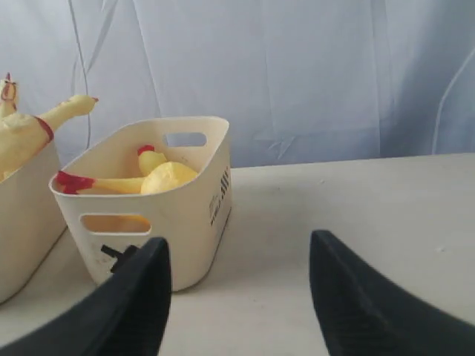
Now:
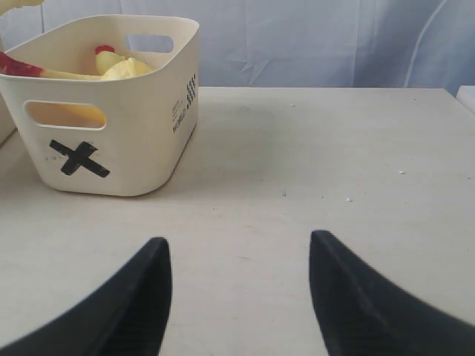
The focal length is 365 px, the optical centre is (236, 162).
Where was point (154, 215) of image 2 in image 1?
[197, 311]
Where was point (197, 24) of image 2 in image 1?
[227, 123]
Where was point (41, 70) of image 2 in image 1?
[93, 180]
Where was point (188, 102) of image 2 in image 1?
[223, 193]
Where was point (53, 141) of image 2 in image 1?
[103, 246]
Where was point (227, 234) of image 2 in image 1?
[269, 330]
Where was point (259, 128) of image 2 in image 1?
[291, 210]
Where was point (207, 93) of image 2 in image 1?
[239, 176]
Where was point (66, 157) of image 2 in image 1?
[115, 259]
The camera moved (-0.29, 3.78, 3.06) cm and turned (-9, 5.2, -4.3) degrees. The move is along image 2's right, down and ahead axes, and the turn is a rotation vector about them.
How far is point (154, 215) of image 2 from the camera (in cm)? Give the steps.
In image 1: (197, 311)
Lens distortion: small
Without the rotation = (197, 311) rotated by (9, -5.2, 4.3) degrees = (157, 245)
Parallax in y = 245 - 215 = 30 px
Pixels from centre = 245 - 162 = 83 px
Depth = (focal length × move down - pixels from centre × move ahead) / parallax = (365 × 3.78 - 83 × 3.06) / 30 = (1379.7 - 253.98) / 30 = 1125.72 / 30 = 37.5 cm
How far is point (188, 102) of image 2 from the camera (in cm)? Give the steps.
In image 1: (223, 193)
Lens distortion: small
Without the rotation = (223, 193) rotated by (9, -5.2, 4.3) degrees = (189, 133)
Parallax in y = 133 - 102 = 31 px
Pixels from centre = 133 - 162 = -29 px
Depth = (focal length × move down - pixels from centre × move ahead) / parallax = (365 × 3.78 - (-29) × 3.06) / 31 = (1379.7 - (-88.74)) / 31 = 1468.44 / 31 = 47.4 cm
